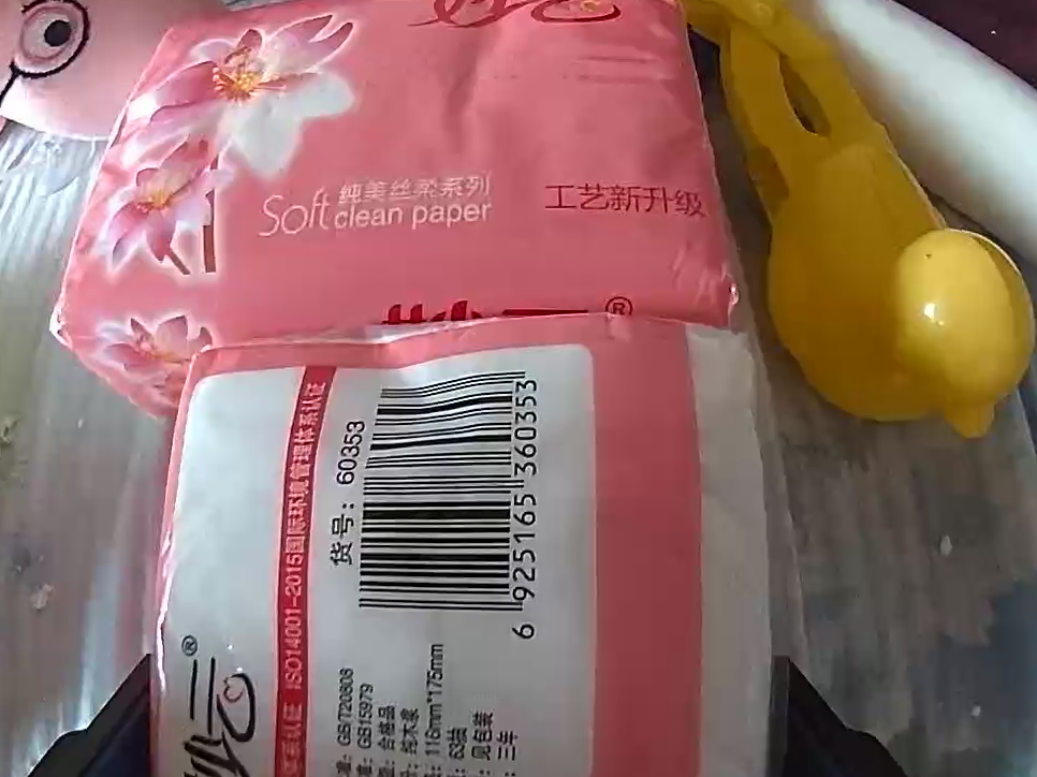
If the barcode label were picked up and set down at the white roller, which way would it have moved across the image: left or right?
=> Right.
which way does the barcode label need to move to get to the yellow duck-shaped clip? left or right?
=> Right.
When the barcode label is moved to the yellow duck-shaped clip, is the motion up or down in the image?
=> Up.
Is the barcode label less broad than 0.05 meters?
=> Yes.
can you tell me if the barcode label is down or up from the white roller in the picture?
=> Down.
